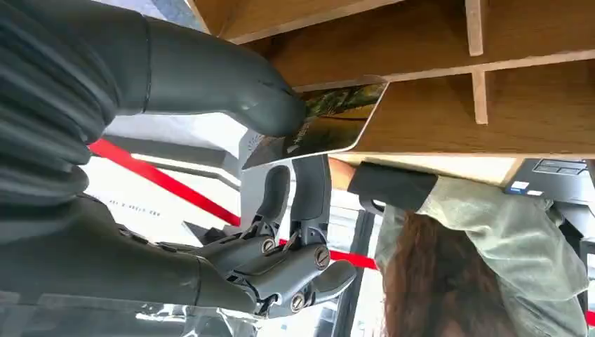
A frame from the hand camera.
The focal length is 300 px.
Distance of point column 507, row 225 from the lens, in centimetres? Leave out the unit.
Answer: 45
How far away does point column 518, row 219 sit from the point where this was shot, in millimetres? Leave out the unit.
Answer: 450
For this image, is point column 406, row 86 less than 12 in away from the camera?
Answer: Yes
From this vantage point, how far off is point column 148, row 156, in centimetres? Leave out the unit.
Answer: 318
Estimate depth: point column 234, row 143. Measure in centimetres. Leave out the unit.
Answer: 284
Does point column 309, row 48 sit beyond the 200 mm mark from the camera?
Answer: No
